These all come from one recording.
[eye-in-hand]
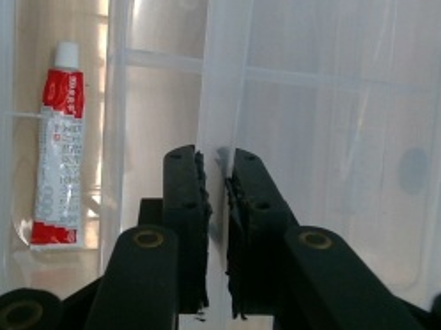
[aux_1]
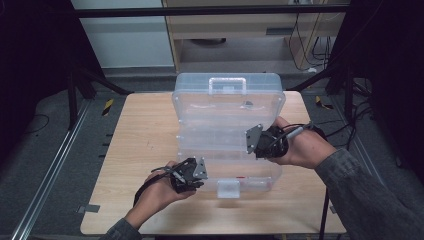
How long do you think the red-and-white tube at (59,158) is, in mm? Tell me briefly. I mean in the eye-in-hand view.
close to 125 millimeters
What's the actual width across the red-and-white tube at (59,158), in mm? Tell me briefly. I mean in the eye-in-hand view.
That'd be about 25 millimeters.
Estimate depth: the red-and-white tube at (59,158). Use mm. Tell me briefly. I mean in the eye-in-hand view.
235 millimeters from the camera.
